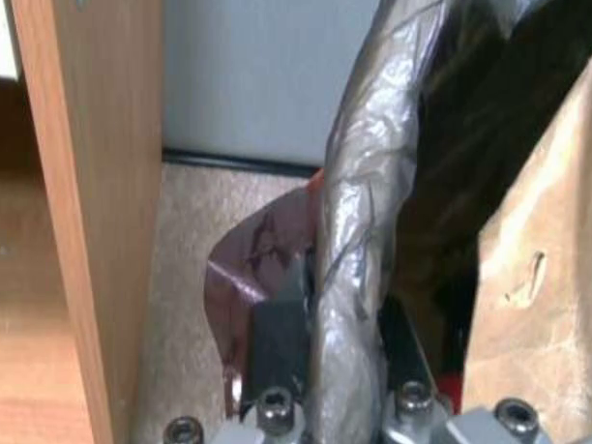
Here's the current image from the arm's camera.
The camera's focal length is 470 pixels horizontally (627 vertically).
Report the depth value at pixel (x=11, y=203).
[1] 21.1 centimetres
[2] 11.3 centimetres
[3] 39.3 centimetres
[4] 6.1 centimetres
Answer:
[3]
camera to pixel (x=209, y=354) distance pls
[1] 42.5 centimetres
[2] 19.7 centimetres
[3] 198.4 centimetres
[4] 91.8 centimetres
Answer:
[1]
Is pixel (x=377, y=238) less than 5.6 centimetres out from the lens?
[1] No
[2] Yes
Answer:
[1]
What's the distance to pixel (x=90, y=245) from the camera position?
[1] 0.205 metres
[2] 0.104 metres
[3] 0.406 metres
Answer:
[1]
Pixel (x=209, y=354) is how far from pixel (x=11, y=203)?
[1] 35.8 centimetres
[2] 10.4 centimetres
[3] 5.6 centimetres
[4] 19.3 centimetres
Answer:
[4]
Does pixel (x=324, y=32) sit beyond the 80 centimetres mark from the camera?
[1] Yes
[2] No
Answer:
[2]
